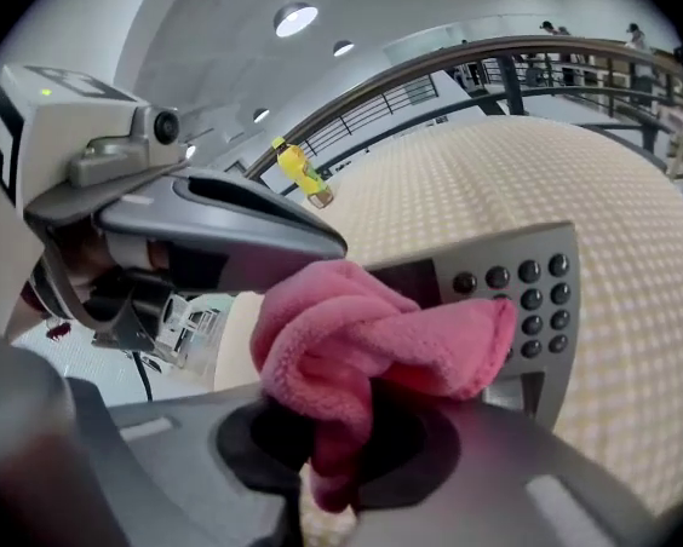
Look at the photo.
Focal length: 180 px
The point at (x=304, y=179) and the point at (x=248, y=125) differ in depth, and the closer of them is the point at (x=304, y=179).
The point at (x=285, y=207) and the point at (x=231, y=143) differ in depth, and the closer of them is the point at (x=285, y=207).
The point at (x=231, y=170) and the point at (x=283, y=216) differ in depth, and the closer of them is the point at (x=283, y=216).
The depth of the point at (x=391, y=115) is 5.52 m.
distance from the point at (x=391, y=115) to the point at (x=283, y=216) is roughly 8.26 m
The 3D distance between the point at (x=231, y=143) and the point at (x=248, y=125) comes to 0.85 m.
